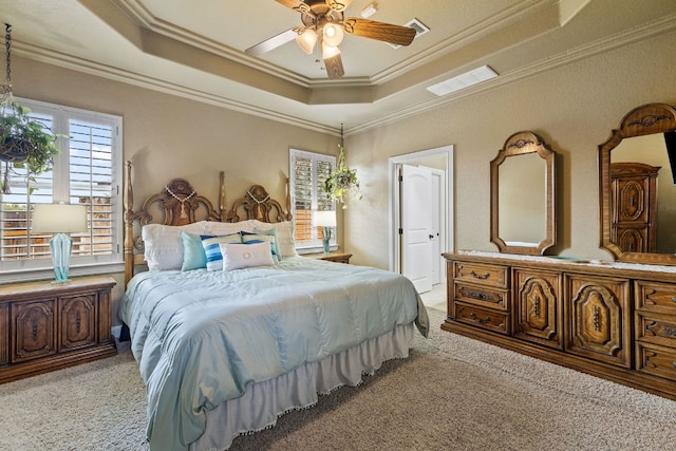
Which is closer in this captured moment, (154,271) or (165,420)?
(165,420)

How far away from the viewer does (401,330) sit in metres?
2.72

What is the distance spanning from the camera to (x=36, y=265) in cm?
284

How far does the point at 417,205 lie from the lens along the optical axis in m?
5.06

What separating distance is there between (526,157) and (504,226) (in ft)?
2.48

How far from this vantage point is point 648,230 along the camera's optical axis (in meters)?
2.54

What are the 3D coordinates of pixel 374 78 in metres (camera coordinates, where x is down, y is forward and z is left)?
(-1.88, 3.96, -0.47)

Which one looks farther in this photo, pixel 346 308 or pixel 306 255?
pixel 306 255

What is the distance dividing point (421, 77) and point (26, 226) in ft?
13.7

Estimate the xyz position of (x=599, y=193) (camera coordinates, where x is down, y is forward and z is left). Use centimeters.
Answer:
(-29, 278, -235)

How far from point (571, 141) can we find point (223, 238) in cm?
363

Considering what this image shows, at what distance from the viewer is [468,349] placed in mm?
2957

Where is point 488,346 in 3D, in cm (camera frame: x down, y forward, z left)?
(118, 301, -147)

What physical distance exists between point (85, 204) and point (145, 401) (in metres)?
2.10

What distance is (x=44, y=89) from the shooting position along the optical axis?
9.46 ft

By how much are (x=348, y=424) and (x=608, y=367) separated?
6.89 ft

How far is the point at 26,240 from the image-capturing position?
2.80m

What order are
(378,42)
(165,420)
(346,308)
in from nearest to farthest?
(165,420), (346,308), (378,42)

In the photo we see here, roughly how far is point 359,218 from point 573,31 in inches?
134

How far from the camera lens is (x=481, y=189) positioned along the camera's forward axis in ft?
12.0

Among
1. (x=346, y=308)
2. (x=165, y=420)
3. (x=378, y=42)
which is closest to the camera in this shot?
(x=165, y=420)

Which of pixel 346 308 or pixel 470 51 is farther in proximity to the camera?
pixel 470 51

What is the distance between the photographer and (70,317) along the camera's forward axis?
8.63 ft
